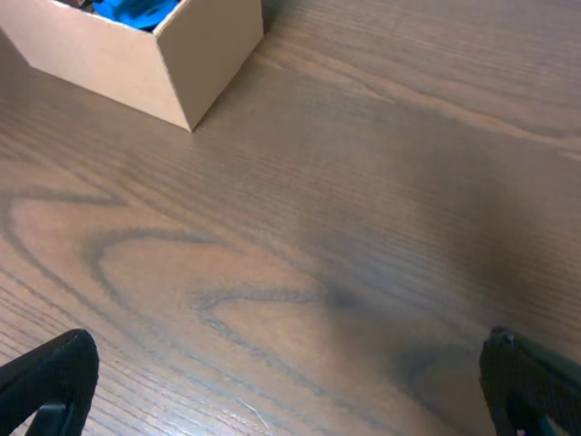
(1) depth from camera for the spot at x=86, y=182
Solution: 32.0 centimetres
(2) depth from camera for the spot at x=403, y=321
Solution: 26.6 centimetres
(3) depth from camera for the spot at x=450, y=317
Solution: 26.6 centimetres
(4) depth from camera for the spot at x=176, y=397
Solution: 24.9 centimetres
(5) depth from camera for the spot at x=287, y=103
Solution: 35.2 centimetres
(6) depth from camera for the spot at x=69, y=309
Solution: 27.5 centimetres
